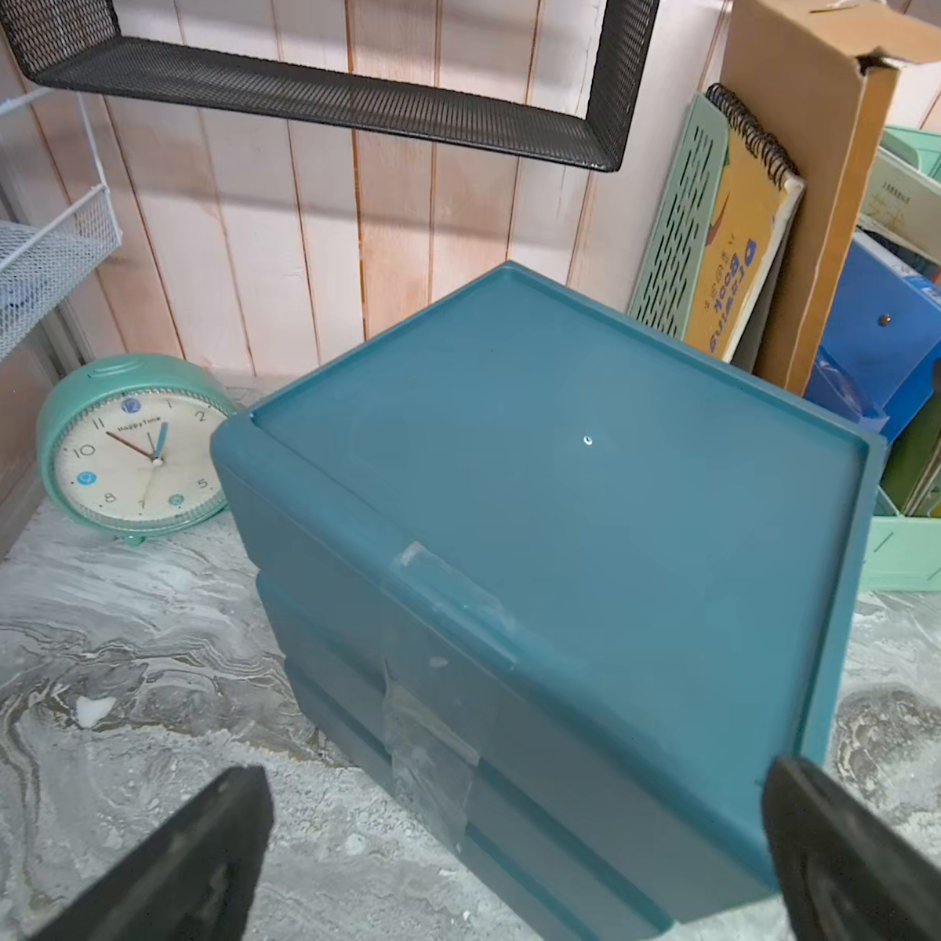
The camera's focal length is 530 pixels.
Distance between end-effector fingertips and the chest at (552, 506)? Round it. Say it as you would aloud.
nine centimetres
